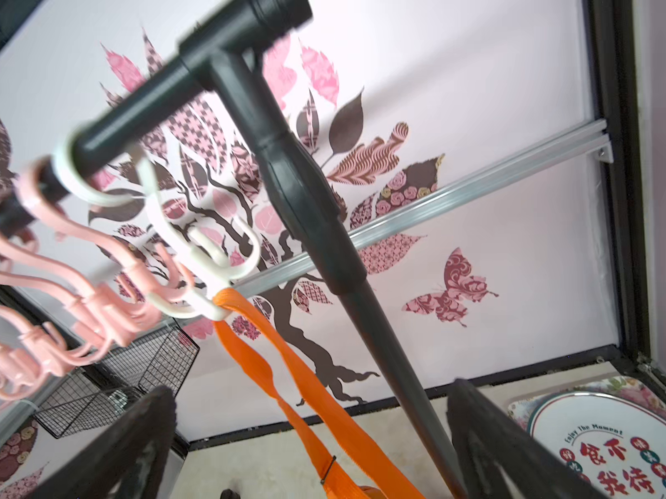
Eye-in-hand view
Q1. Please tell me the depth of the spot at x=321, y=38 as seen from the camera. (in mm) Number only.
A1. 396

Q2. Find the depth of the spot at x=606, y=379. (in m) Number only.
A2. 0.569

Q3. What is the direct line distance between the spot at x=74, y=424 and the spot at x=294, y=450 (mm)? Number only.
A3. 561

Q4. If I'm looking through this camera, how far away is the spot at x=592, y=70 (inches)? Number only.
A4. 16.2

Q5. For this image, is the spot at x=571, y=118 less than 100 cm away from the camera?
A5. Yes

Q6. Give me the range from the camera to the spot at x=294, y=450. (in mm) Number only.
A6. 729

